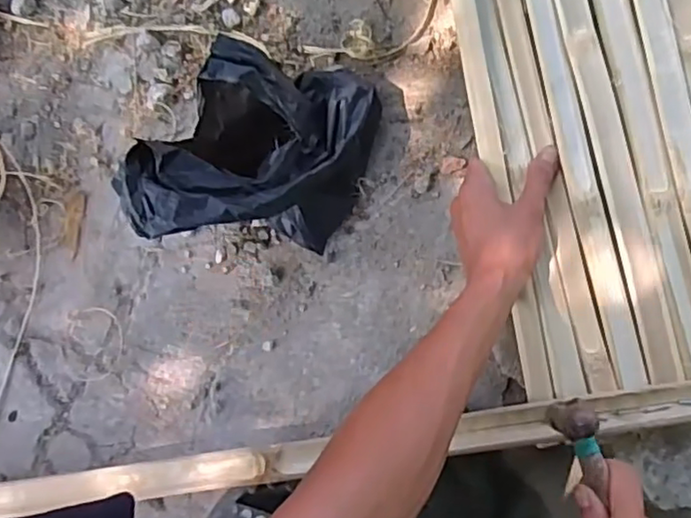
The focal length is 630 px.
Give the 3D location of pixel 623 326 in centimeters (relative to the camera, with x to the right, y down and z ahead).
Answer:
(24.4, 5.9, 53.8)

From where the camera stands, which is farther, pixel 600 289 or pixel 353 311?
pixel 353 311

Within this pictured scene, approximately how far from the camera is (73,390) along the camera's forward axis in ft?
2.244

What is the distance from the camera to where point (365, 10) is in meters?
0.656

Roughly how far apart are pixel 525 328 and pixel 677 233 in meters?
0.154

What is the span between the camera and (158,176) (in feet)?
1.815

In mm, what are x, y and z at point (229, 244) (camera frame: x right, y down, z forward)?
(-120, -15, 666)

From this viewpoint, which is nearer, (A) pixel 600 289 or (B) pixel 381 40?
(A) pixel 600 289

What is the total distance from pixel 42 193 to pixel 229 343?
0.879 feet

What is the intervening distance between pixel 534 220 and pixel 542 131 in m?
0.087

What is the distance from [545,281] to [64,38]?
56.8 centimetres

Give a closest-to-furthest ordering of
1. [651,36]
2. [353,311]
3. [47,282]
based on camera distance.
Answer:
[651,36]
[353,311]
[47,282]

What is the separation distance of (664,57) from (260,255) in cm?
42.4

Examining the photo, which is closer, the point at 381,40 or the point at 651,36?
the point at 651,36

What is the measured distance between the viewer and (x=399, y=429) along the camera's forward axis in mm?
370

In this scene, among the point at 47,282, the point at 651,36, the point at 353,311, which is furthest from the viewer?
the point at 47,282

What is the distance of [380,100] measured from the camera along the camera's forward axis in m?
0.650

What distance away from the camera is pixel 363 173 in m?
0.639

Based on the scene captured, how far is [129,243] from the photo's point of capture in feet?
2.266

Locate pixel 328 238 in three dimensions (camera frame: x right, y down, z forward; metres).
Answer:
(-0.016, -0.020, 0.639)

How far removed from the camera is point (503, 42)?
0.575 meters

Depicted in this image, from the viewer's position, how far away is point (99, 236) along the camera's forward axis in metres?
0.700

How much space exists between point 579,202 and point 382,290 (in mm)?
208
